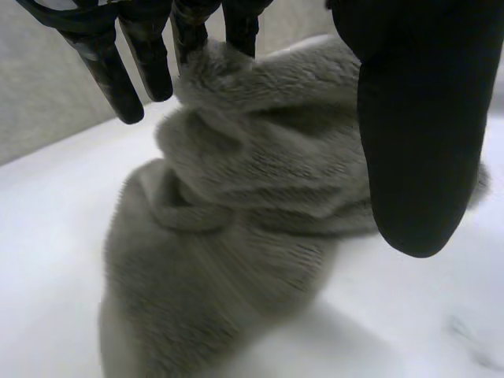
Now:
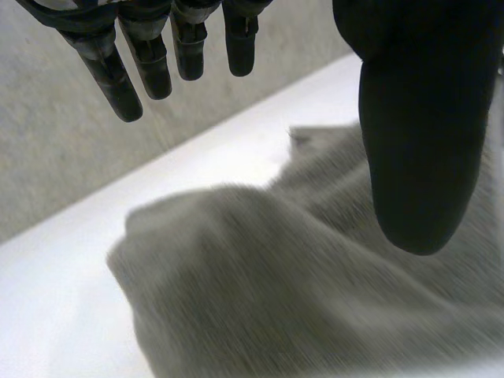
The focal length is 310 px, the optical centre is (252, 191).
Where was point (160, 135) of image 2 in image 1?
[92, 102]
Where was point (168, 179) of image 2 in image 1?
[100, 151]
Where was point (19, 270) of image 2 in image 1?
out of view
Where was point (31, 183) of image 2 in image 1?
out of view
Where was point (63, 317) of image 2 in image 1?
out of view
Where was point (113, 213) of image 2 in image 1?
[19, 191]
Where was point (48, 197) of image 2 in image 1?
out of view
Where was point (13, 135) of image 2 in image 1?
out of view
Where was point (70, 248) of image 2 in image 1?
out of view
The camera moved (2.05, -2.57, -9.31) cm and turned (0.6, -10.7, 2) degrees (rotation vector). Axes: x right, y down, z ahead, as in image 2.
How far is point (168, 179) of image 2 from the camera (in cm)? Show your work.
In image 1: (100, 151)
Lens distortion: small
Corrected for the turn = (100, 151) rotated by (-0.6, 10.7, -2) degrees = (165, 161)
Parallax in y = 161 - 179 = -18 px
Pixels from centre = 161 - 191 = -30 px
Depth = (focal length * move down - pixels from centre * move ahead) / parallax = (310 * (-2.57) - (-30) * (-9.31)) / (-18) = (-796.7 - 279.3) / (-18) = -1076 / (-18) = 59.8 cm
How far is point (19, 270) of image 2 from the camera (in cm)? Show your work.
In image 1: out of view, so can't triangulate
Depth by eye ~ 49.5 cm
